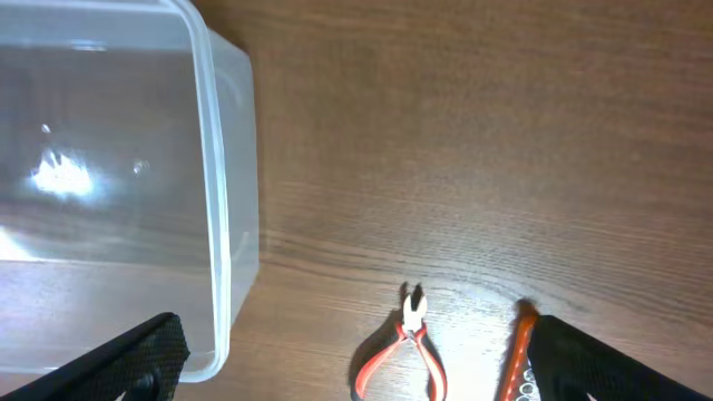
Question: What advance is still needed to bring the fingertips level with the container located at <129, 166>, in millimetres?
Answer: That'd be 174mm.

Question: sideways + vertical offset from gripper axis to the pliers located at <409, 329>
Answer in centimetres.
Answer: Go 4.2cm to the right and 13.6cm down.

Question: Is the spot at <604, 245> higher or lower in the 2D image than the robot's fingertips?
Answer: The spot at <604, 245> is higher in the 2D image.

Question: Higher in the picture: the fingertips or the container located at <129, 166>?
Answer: The container located at <129, 166> is higher in the picture.

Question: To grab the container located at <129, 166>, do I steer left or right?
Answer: That's left.

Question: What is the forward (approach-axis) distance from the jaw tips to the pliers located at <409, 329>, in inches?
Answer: Around 5.5in to go.

